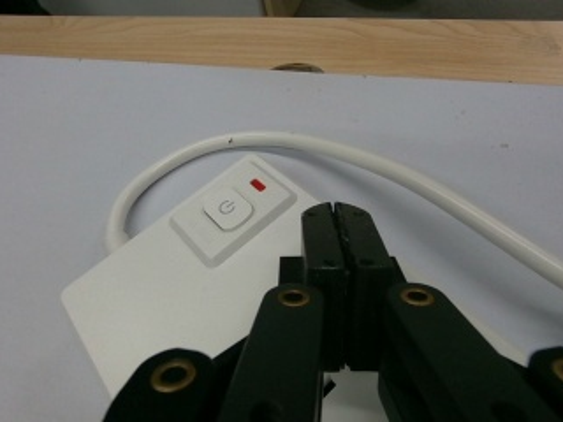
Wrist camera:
How far away does the point at (78, 62) sit from the point where this was shot? Answer in a sentence. I'd estimate 273 mm.
How far away does the point at (134, 231) sit from the point where this was shot? Answer in a sentence. I'd estimate 169 mm.
How far away does the point at (113, 317) sit from the point where this was shot? Answer in a sentence. I'd estimate 119 mm.
How far away does the point at (201, 324) sit from the point where this was shot? Answer in a sentence. I'd estimate 112 mm.
How far away does the point at (241, 62) sit from the point where this was shot? Answer in a sentence. I'd estimate 277 mm.
How far away does the point at (65, 204) sit from the point where this was shot? Answer in a sentence. I'd estimate 189 mm.
Quick one: depth of the point at (44, 250)? Tell me briefly. Around 174 mm.
Please give distance of the point at (65, 204) from the point at (201, 324). Tell me briefly. Estimated: 118 mm.
